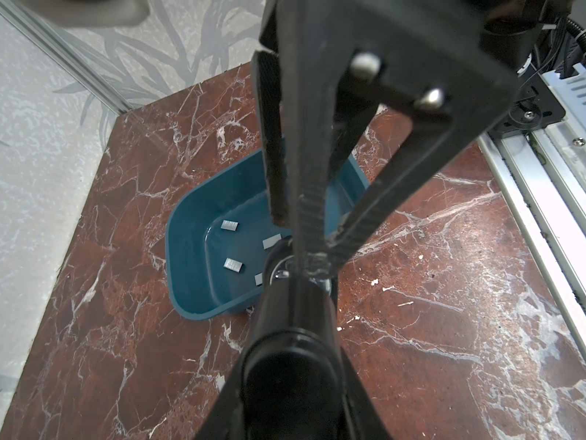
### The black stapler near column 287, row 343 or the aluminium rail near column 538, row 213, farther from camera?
The farther one is the aluminium rail.

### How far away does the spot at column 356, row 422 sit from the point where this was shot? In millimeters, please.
Estimated at 61 mm.

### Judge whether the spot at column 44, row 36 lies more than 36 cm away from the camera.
yes

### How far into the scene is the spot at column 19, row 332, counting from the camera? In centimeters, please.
That's 43.1 cm.

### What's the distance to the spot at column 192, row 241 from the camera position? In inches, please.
Roughly 13.7 in from the viewpoint.

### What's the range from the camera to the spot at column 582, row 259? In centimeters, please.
Estimated at 22.1 cm.

